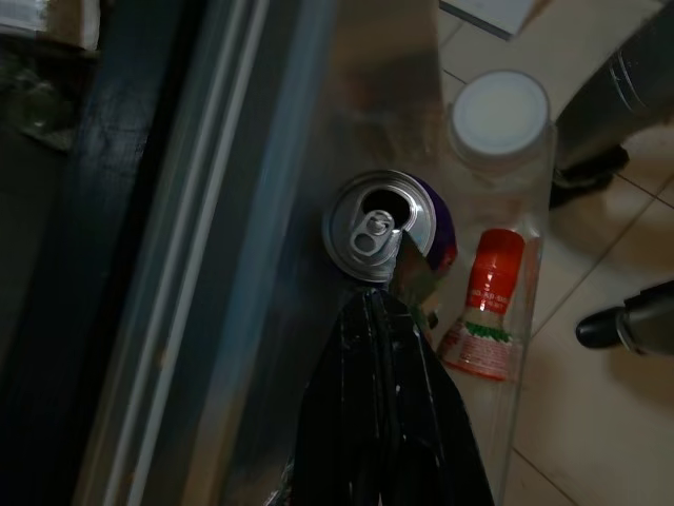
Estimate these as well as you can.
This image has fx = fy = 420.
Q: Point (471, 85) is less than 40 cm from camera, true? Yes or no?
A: Yes.
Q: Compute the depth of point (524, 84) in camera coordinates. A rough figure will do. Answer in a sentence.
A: From the look of it, point (524, 84) is 17 cm from the camera.
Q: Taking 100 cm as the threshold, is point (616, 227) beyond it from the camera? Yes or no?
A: No.
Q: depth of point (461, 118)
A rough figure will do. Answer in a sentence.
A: The camera is separated from point (461, 118) by 18 cm.
